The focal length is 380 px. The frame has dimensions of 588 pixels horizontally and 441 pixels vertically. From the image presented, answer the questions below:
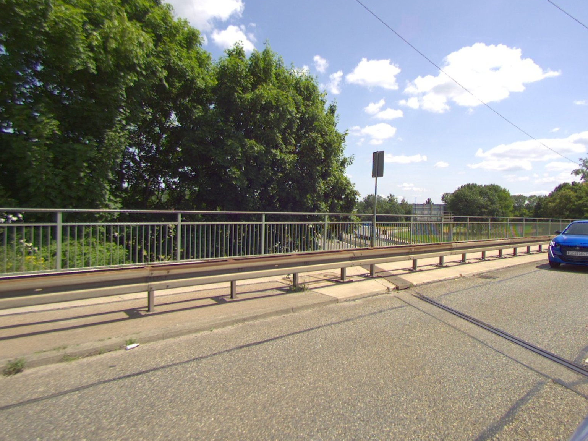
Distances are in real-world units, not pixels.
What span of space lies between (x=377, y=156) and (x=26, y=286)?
11.5 meters

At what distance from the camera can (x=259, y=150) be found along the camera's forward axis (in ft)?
40.8

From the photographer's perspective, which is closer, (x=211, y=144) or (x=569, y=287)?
(x=569, y=287)

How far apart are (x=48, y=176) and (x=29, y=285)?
6.24 meters

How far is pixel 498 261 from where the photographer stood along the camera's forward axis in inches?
445

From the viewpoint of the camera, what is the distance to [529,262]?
11.7 meters

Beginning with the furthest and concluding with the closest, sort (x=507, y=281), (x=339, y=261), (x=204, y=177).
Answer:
(x=204, y=177) → (x=507, y=281) → (x=339, y=261)

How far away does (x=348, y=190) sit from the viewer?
51.8 feet

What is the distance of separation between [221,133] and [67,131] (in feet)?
13.7

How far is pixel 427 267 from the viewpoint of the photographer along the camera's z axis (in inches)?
382

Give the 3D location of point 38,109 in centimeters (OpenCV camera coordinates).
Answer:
(-614, -257, 925)

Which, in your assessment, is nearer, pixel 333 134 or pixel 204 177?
pixel 333 134

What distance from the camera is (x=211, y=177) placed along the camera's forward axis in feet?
42.2

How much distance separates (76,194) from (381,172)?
9610 millimetres

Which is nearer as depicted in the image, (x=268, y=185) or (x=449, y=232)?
(x=268, y=185)

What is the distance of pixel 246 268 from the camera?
6056mm

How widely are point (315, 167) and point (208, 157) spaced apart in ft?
13.4

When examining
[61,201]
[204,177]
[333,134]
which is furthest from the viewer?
[204,177]

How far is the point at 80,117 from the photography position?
10468 millimetres

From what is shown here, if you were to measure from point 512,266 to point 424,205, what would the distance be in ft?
145

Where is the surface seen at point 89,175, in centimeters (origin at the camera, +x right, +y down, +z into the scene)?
(-546, -116, 1031)

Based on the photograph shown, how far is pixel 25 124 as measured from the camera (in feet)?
31.3

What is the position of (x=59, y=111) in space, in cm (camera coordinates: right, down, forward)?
(-606, -271, 993)
